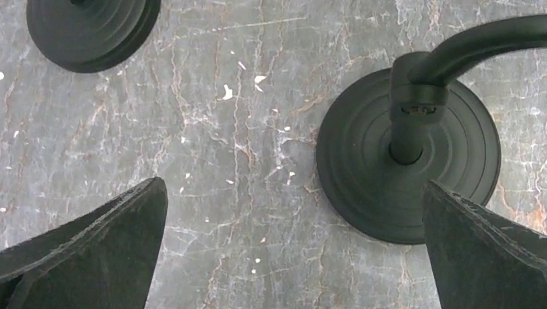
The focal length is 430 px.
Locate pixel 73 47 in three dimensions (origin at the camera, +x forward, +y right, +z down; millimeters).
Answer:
(337, -152, -82)

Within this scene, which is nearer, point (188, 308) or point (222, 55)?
point (188, 308)

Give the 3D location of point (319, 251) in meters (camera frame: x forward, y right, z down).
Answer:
(0.278, 0.030, 0.062)

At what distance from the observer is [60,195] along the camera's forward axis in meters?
0.34

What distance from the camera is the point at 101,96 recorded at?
1.115 ft

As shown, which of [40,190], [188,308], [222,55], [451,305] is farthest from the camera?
[40,190]

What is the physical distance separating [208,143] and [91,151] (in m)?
0.09

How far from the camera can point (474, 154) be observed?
0.25 m

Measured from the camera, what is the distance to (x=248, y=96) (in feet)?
1.01

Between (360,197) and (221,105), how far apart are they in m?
0.12

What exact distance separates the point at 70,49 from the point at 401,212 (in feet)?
0.89

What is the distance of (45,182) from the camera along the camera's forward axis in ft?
1.11

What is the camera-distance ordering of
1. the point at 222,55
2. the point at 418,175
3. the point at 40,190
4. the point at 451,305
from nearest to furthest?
1. the point at 451,305
2. the point at 418,175
3. the point at 222,55
4. the point at 40,190

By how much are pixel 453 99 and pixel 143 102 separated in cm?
22.0

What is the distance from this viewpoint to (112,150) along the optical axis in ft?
1.08

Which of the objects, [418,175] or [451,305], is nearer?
[451,305]

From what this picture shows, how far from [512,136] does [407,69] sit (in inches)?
6.73

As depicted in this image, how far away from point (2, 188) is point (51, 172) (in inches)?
1.74

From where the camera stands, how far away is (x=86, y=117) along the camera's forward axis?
340 mm

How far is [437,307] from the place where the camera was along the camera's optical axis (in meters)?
0.26

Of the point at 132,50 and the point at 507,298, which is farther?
the point at 132,50

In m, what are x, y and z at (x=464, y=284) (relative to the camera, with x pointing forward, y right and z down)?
(0.110, 0.049, 0.034)

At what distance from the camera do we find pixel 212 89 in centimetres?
31.6
